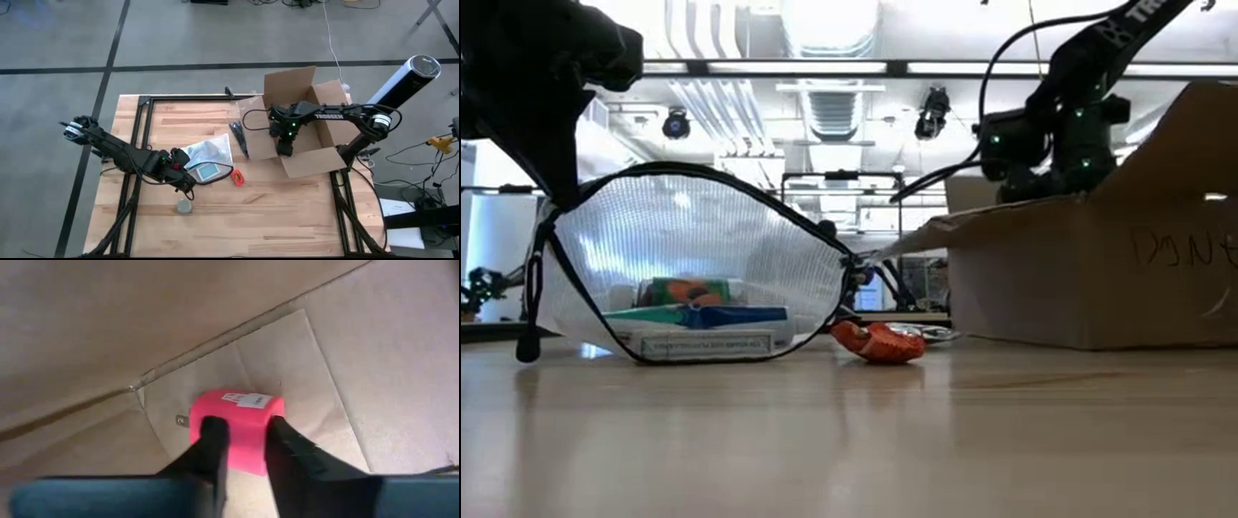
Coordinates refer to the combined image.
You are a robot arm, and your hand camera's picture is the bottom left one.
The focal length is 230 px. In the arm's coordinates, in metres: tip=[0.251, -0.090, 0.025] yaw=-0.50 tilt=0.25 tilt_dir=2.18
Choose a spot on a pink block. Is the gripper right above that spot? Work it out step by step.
Pink block: at (242, 426)
Going straight down, the gripper lands at: (249, 428)
Gap right in the picture: about -0.003 m
Gap up in the picture: about 0.003 m
Picture right, in the arm's axes = (cos(yaw), sin(yaw)) = (cos(-0.50), sin(-0.50)) = (0.878, -0.479)
Picture up, in the arm's axes = (-sin(yaw), cos(yaw)) = (0.479, 0.878)
Move = gap right * picture right + gap up * picture up = -0.003 * (0.878, -0.479) + 0.003 * (0.479, 0.878) = (-0.001, 0.004) m
Target = tip + move = (0.251, -0.090) + (-0.001, 0.004) = (0.250, -0.086) m
Length of the move = sqrt((-0.001)^2 + 0.004^2) = 0.004 m
Lined up (within 0.02 m)? 0.004 < 0.02, so yes
